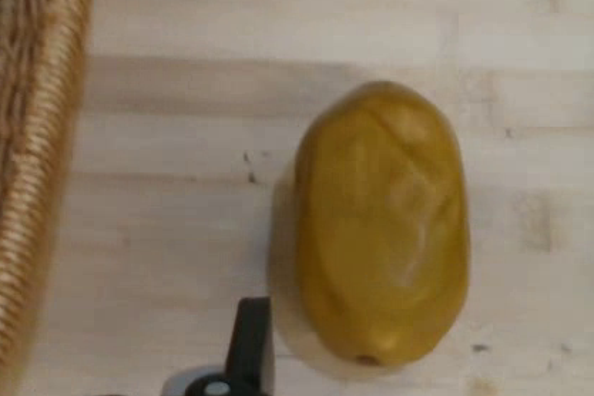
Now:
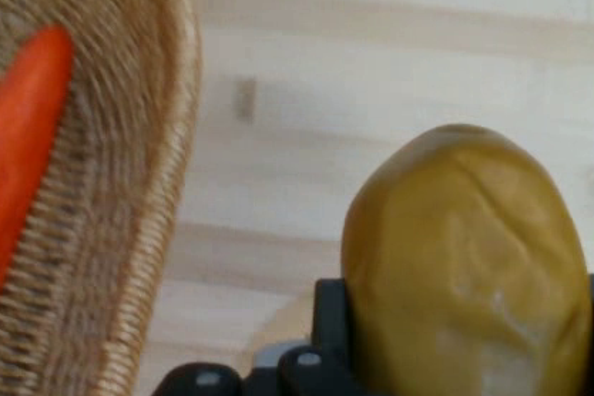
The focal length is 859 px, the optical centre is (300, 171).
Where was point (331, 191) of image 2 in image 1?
[261, 12]
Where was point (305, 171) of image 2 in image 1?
out of view
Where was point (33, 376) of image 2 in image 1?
out of view
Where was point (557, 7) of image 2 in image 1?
out of view
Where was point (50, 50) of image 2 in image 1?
out of view
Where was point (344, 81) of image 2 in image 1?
out of view
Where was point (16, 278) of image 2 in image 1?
out of view
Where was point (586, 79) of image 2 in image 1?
out of view
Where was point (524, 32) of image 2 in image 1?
out of view
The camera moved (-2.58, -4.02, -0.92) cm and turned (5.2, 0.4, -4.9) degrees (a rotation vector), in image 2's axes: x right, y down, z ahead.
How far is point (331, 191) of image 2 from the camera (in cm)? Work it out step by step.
In image 1: (261, 12)
Lens distortion: small
With the camera's turn undone = (261, 12) rotated by (-5.2, -0.4, 4.9) degrees = (266, 88)
Parallax in y = 88 - 191 = -103 px
Pixels from centre = 88 - 171 = -83 px
Depth = (focal length * move down - pixels from centre * move ahead) / parallax = (859 * (-4.02) - (-83) * (-0.92)) / (-103) = (-3453.18 - 76.36) / (-103) = -3529.54 / (-103) = 34.3 cm
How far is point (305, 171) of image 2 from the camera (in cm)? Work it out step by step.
In image 1: out of view, so can't triangulate
Depth ≈ 35.0 cm
